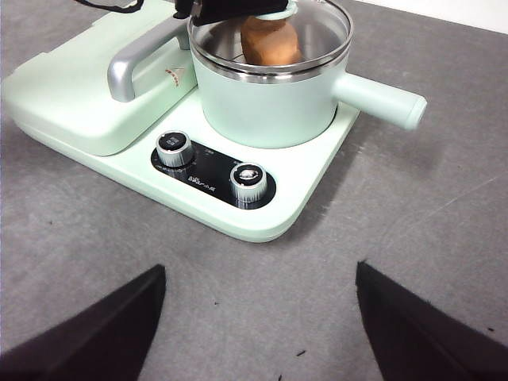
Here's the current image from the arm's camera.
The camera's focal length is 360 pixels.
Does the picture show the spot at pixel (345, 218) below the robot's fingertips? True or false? False.
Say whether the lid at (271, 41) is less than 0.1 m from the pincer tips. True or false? False.
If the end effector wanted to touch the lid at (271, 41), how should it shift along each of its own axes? Right: 0.010 m, up: 0.080 m, forward: 0.269 m.
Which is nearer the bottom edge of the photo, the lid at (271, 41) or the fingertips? The fingertips.
